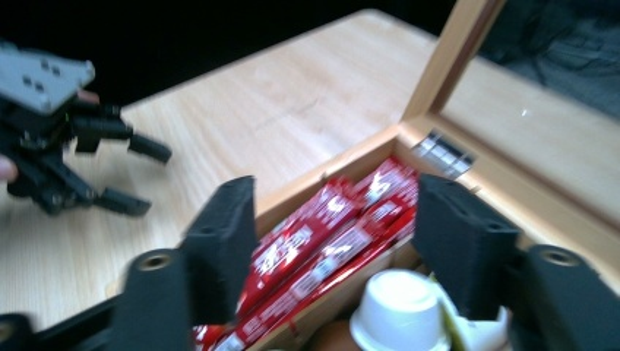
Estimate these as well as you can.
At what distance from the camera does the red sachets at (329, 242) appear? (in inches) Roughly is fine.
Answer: Estimated at 8 in.
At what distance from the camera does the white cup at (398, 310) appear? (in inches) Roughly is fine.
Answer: Estimated at 6 in.
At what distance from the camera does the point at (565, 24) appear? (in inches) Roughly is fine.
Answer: Estimated at 59 in.
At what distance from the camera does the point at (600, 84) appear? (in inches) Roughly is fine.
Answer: Estimated at 53 in.
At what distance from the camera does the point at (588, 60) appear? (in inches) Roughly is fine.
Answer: Estimated at 57 in.
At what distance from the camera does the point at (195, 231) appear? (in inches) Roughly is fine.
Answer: Estimated at 3 in.
